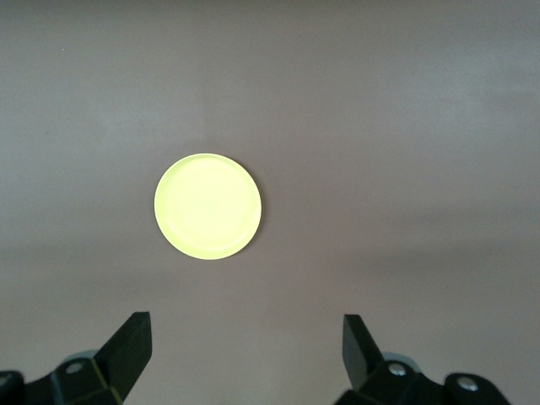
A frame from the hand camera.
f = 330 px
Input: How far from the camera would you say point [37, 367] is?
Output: It's about 63.4 centimeters away.
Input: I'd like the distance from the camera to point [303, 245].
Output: Depth: 57.3 centimeters.
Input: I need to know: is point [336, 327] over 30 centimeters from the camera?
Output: Yes
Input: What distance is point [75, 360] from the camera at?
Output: Somewhere near 11.2 centimeters.
